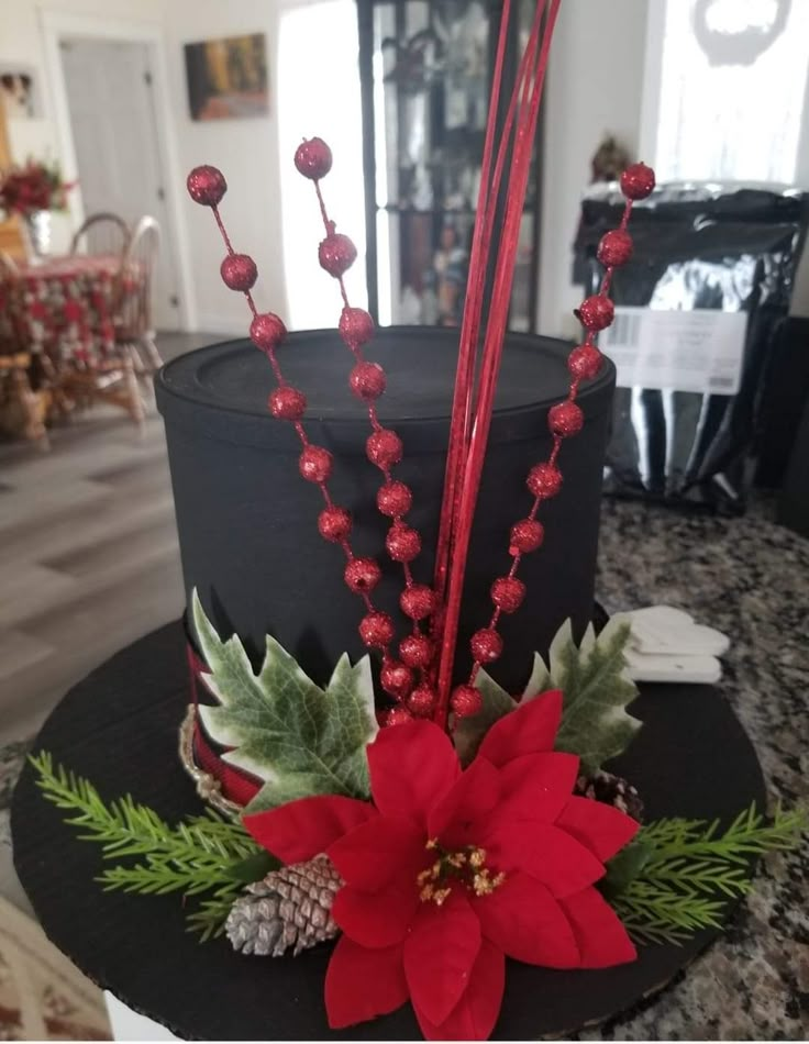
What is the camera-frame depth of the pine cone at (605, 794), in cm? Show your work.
Opposite edges: (578, 777), (642, 807)
True span parallel to the image plane ~ 4.1 cm
Apparent span = sqrt((642 - 578)**2 + (807 - 777)**2) = 71 px
Focal length ~ 860 px
Depth = focal length * true span / apparent span = 860 * 4.1 / 71 = 49.7 cm
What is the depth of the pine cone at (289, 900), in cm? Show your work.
Opposite edges: (224, 927), (336, 927)
True span parallel to the image plane ~ 5.7 cm
Apparent span = 336 - 224 = 112 px
Depth = focal length * true span / apparent span = 860 * 5.7 / 112 = 43.8 cm
